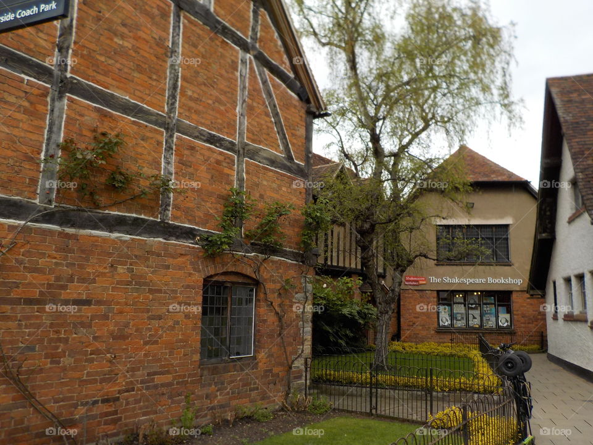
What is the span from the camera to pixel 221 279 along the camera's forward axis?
8531 millimetres

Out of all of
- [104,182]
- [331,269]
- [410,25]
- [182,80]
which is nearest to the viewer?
[104,182]

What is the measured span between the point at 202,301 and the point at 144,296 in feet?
4.10

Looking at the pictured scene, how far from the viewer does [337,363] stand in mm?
11414

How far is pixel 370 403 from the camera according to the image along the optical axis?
9.96m

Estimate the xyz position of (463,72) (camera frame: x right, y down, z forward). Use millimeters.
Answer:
(4630, -4168, 13656)

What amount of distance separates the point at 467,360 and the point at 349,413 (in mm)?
8981

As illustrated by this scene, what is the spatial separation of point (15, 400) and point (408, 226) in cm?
1149

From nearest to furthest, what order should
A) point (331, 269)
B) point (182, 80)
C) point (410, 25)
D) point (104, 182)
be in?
1. point (104, 182)
2. point (182, 80)
3. point (410, 25)
4. point (331, 269)

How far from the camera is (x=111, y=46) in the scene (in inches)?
285

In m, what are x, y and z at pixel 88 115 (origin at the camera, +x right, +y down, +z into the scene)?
(-2.88, -1.48, 6.82)

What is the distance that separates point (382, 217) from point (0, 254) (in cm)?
1009

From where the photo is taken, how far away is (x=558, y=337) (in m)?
17.5

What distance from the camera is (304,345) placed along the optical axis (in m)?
10.3

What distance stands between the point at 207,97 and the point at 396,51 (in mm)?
7424

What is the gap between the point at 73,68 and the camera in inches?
263

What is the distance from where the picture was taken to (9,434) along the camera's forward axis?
5629 millimetres

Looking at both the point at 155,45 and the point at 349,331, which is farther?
the point at 349,331

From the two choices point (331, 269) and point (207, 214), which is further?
point (331, 269)

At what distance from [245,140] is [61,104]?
3.52m

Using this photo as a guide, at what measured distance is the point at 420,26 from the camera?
45.2 ft

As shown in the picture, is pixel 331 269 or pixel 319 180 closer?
pixel 319 180

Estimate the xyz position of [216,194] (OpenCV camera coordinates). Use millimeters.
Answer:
(-1399, -481, 8617)
